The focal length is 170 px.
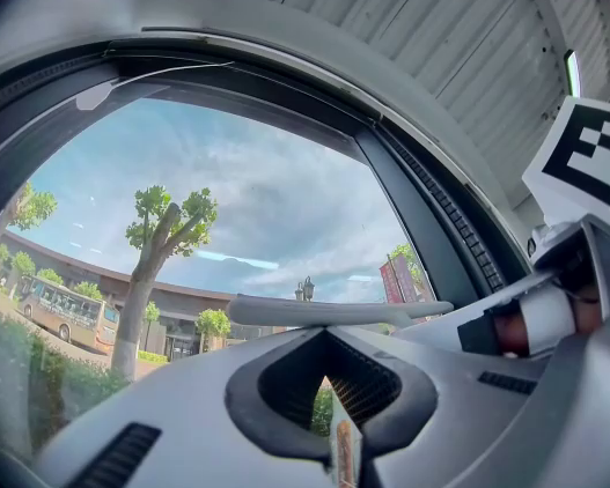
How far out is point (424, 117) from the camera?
38.30 inches

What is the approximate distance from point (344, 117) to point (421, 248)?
0.392 metres

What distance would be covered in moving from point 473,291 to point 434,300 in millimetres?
57

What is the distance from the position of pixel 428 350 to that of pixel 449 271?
0.614ft

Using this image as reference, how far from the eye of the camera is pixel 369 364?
0.213 ft

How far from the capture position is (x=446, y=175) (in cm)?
24.0

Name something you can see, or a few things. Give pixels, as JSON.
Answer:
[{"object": "bar", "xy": [324, 310]}]

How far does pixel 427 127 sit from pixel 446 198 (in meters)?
1.371

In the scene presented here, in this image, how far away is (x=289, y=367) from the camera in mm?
75

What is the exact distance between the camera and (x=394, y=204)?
306 mm

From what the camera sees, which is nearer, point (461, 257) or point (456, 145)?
point (461, 257)

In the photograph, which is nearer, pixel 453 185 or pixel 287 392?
pixel 287 392

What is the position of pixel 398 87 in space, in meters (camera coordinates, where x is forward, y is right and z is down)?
(0.850, 0.615, -1.082)

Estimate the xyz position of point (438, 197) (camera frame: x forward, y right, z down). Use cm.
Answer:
(22.5, 20.7, -7.4)

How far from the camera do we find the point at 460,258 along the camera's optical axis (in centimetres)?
17.8

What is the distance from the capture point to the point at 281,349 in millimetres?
77

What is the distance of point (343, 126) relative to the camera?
445 mm

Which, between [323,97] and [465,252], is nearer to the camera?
[465,252]
